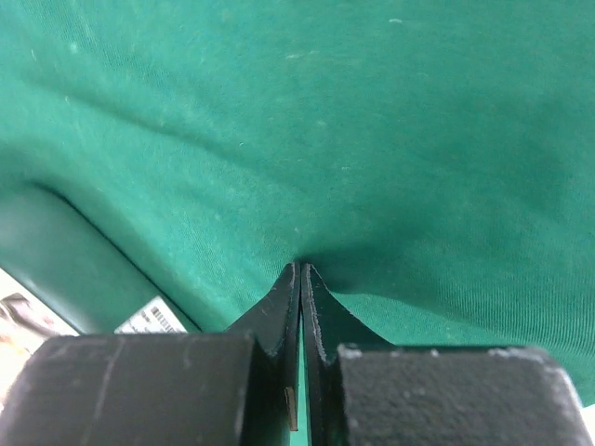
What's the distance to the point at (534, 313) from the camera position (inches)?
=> 4.6 inches, roughly.
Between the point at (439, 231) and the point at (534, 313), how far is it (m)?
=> I'd say 0.041 meters.
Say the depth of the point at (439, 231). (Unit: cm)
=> Estimated at 11.5 centimeters.
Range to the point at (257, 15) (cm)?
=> I'd estimate 9.6 centimeters.
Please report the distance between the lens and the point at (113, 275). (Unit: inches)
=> 7.0 inches, roughly.
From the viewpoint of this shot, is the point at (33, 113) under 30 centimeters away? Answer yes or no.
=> yes
